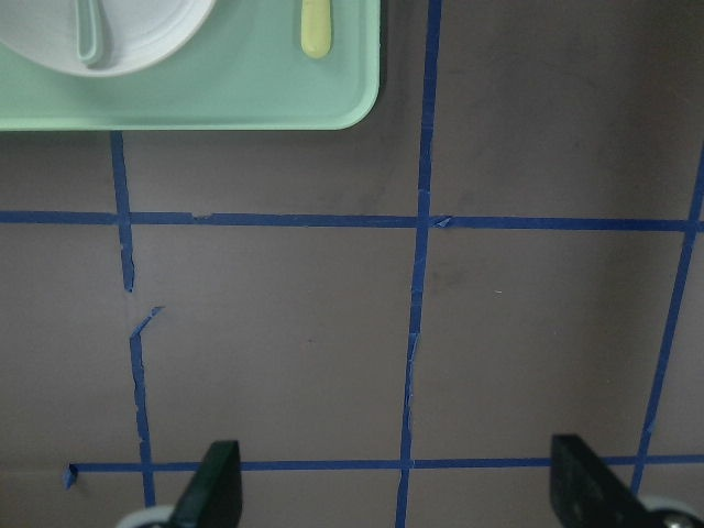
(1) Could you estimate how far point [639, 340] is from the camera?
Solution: 466 millimeters.
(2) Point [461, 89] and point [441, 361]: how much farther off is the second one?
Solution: 65 millimeters.
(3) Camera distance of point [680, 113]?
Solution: 410 millimeters.
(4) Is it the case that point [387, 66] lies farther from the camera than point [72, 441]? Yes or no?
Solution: No.
